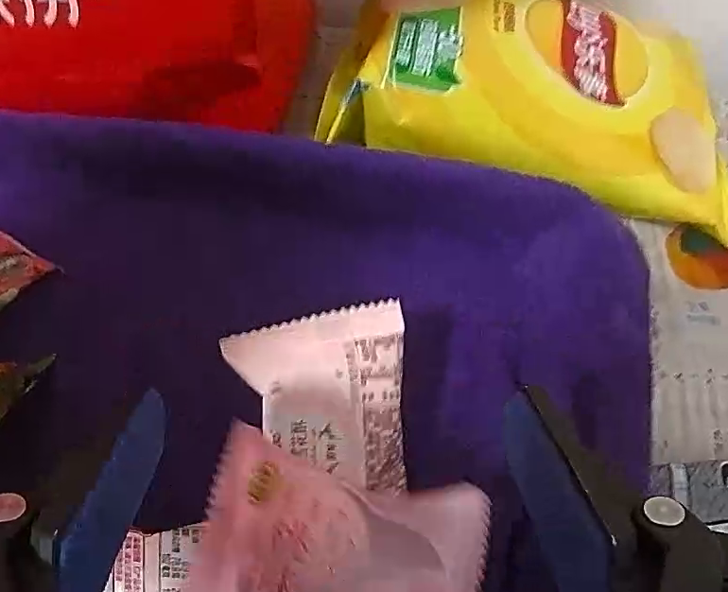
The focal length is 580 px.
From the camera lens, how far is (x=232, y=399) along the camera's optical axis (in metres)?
0.183

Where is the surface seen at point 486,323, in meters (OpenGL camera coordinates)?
(0.042, -0.010, -0.196)

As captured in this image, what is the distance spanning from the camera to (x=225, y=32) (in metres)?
0.173

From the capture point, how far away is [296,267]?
205 millimetres

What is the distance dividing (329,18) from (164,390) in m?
0.221

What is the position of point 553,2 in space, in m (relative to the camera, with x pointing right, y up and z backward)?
(0.088, 0.131, -0.231)

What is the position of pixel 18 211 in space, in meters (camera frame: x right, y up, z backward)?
(-0.144, 0.033, -0.212)

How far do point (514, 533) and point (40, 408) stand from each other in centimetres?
15.8

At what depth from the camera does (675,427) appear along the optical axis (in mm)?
185

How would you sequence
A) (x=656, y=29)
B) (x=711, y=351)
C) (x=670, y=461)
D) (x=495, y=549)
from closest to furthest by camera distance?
(x=495, y=549) < (x=670, y=461) < (x=711, y=351) < (x=656, y=29)

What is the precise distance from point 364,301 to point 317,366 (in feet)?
0.143

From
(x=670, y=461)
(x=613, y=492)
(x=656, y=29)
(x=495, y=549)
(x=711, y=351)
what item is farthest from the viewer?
(x=656, y=29)

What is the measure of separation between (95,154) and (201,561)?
0.510 ft

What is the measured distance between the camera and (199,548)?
0.138 metres

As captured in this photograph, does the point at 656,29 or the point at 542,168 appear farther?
the point at 656,29

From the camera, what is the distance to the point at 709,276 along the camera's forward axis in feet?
0.736

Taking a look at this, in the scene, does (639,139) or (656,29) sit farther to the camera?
(656,29)

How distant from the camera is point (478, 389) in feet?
0.612

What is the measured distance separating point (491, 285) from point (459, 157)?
0.050m

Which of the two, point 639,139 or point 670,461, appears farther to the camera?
point 639,139

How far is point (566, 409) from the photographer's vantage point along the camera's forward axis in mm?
169

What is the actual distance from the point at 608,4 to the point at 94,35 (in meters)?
0.262

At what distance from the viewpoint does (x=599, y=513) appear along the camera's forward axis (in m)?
0.077
